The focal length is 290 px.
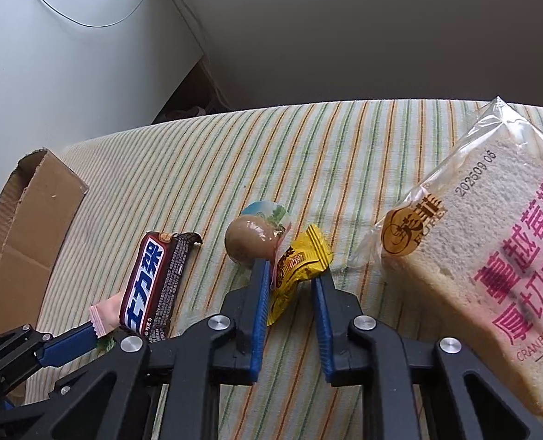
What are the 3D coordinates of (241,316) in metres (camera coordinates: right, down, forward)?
(-0.009, 0.030, 0.085)

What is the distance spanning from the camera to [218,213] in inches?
6.60

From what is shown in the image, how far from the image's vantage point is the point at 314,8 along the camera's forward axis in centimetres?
43.6

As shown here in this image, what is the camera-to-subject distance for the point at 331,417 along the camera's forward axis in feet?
0.314

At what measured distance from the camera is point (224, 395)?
11.5cm

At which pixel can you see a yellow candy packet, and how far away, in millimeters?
(299, 269), 110 millimeters

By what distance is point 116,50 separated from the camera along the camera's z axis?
1.377 ft

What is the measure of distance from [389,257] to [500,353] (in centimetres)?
5.3

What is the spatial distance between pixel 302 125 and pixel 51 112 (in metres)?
0.434

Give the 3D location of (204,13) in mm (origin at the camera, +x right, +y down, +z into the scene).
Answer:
(-163, -467, 513)

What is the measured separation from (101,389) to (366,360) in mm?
72

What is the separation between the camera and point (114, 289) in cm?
17.3

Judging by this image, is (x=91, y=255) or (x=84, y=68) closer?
(x=91, y=255)

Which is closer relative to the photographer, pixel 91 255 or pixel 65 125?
pixel 91 255

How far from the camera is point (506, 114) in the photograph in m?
0.077

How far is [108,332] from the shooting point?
15.0 cm

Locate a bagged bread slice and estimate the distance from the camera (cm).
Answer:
(511, 278), 6.1 cm

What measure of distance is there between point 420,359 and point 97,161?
0.333m

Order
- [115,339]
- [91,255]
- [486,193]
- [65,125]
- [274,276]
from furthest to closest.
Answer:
[65,125], [91,255], [115,339], [274,276], [486,193]
